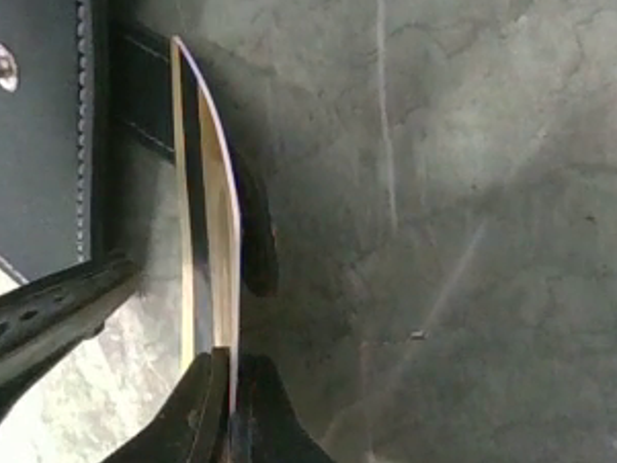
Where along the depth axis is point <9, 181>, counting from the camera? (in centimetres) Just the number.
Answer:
17.7
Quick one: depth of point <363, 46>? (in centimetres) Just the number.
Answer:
11.5
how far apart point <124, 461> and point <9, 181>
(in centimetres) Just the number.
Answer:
9.9
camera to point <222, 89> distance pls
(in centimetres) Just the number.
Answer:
14.0
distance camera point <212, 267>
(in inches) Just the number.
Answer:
6.0
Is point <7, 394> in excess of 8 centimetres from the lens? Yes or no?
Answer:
Yes.
